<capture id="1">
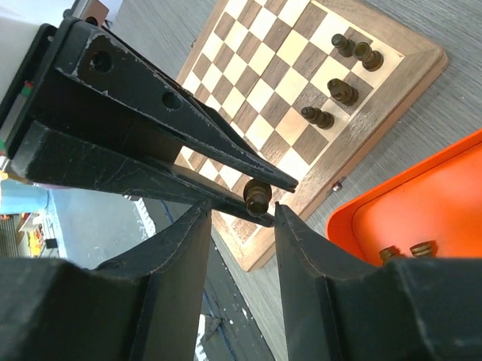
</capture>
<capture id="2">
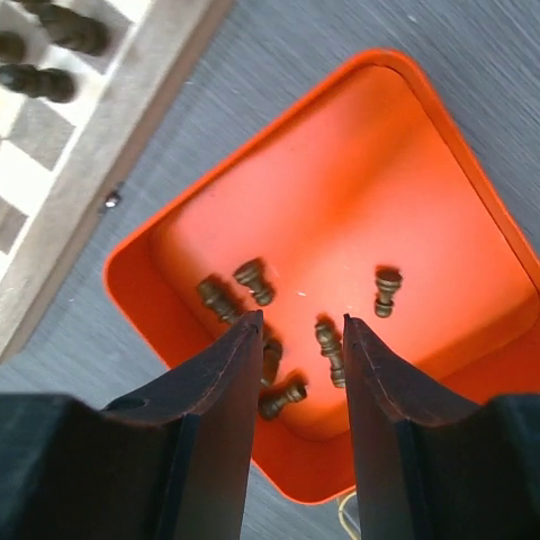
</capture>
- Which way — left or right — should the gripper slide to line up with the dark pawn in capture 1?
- right
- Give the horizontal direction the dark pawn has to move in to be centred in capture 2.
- right
